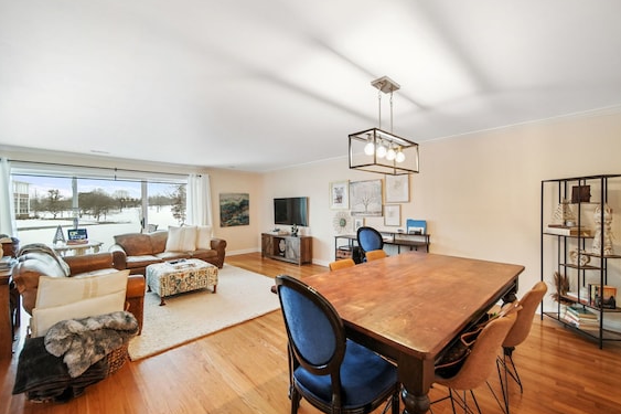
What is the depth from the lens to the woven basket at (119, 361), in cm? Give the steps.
Opposite edges: (128, 352), (107, 373)
Real size across the line of sight ~ 23.5 cm
Apparent size = sqrt((128 - 107)**2 + (373 - 352)**2) = 30 px
Focal length ~ 260 px
Distance = focal length * real size / apparent size = 260 * 23.5 / 30 = 203.7 cm
